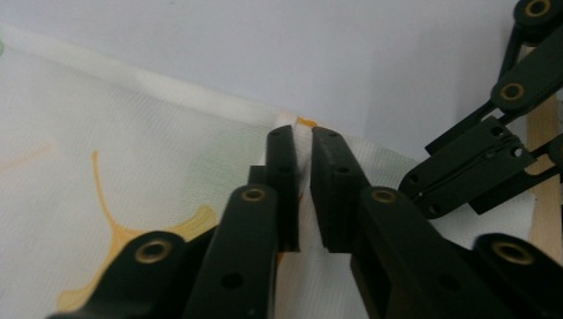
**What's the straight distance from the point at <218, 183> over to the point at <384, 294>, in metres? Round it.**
My estimate is 0.07m.

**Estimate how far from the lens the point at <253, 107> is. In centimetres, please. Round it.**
The depth is 12cm.

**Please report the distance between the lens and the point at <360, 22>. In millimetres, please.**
Approximately 146mm.

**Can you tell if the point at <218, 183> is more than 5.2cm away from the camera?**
Yes.

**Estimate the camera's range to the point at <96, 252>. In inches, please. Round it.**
Estimated at 4in.

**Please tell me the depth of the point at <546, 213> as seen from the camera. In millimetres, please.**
126mm, roughly.

